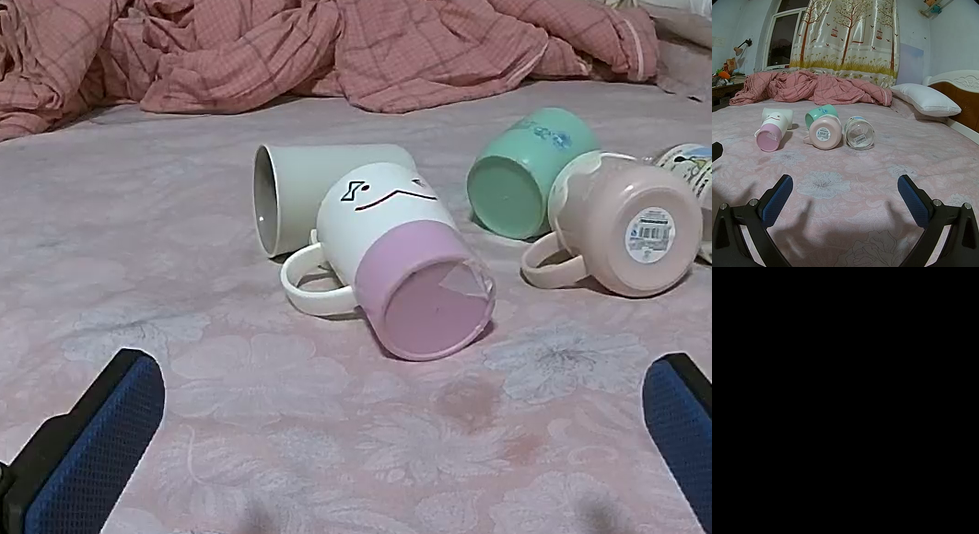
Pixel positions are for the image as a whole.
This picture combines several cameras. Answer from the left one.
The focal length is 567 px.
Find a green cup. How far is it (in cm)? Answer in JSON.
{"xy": [527, 171], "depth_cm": 40.3}
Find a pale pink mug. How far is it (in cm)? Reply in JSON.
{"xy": [629, 225], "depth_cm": 31.4}
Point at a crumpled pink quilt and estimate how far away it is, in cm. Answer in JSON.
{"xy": [293, 37], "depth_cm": 101.2}
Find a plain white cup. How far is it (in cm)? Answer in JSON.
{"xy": [302, 188], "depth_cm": 37.6}
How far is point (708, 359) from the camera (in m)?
0.245
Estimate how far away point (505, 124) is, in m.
0.795
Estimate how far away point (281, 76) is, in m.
0.985
